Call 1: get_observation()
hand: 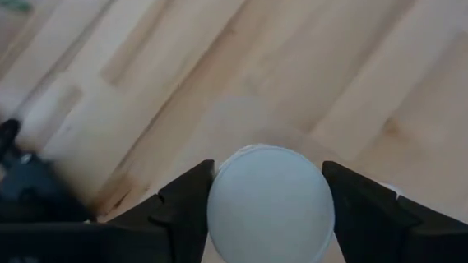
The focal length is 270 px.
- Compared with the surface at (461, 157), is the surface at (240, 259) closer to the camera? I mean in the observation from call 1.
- yes
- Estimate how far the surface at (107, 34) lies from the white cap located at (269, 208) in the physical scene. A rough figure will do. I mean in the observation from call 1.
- 31cm
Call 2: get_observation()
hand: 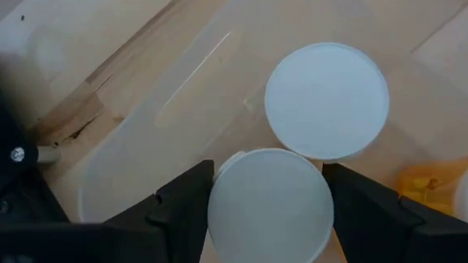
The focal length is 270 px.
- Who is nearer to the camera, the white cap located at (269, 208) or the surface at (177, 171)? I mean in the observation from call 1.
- the white cap located at (269, 208)
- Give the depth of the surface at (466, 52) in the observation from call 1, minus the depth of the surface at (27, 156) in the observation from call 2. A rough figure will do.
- 5cm
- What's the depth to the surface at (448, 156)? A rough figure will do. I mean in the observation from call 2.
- 16cm
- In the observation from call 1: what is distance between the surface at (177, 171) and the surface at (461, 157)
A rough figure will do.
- 27cm
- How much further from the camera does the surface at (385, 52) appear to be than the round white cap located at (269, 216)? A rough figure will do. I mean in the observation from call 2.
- 8cm
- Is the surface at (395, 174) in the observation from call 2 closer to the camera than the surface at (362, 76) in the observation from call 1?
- yes
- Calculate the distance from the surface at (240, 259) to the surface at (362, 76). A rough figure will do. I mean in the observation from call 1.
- 22cm
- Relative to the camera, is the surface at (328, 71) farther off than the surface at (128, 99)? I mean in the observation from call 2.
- no
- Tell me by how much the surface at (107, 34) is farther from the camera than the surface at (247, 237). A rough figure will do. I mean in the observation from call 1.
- 23cm
